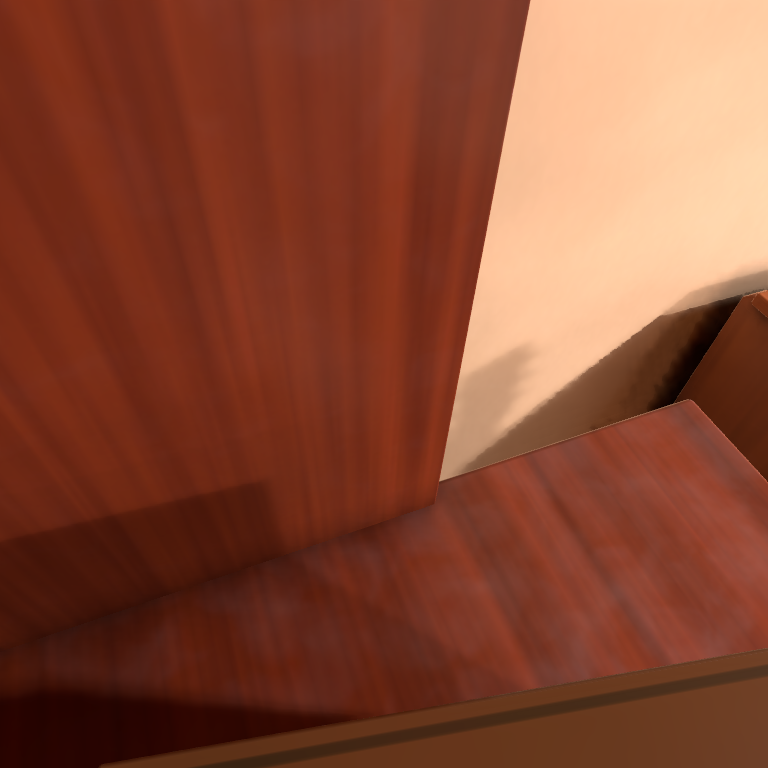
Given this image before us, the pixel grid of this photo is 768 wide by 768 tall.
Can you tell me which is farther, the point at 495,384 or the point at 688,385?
the point at 688,385

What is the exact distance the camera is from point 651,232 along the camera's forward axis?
69.9 centimetres

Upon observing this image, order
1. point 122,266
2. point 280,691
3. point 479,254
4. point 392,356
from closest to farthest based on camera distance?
point 122,266
point 479,254
point 392,356
point 280,691

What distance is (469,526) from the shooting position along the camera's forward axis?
1.470 feet

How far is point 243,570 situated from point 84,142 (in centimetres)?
32.0

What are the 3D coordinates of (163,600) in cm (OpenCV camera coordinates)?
(-15.4, 15.1, 40.5)

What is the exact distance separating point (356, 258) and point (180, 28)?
10.7cm

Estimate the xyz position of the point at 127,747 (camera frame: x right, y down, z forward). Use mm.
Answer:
(-154, 218, 349)

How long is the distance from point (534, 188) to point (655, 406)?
65.2 centimetres

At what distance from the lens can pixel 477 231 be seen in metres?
0.264

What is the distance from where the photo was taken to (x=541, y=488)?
0.471 m

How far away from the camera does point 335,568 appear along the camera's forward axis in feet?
1.390

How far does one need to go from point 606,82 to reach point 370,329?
395mm

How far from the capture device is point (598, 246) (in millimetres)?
682

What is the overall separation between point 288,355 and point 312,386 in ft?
0.094

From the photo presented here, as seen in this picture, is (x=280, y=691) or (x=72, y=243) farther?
(x=280, y=691)

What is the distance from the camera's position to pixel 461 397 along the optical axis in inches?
31.94

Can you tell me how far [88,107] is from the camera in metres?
0.172

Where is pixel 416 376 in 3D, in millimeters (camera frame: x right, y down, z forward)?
(18, -4, 328)

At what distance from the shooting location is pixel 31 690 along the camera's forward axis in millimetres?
367

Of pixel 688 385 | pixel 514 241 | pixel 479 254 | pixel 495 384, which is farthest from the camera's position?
pixel 688 385

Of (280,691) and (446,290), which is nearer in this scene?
(446,290)

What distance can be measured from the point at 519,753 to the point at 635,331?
77.2 centimetres
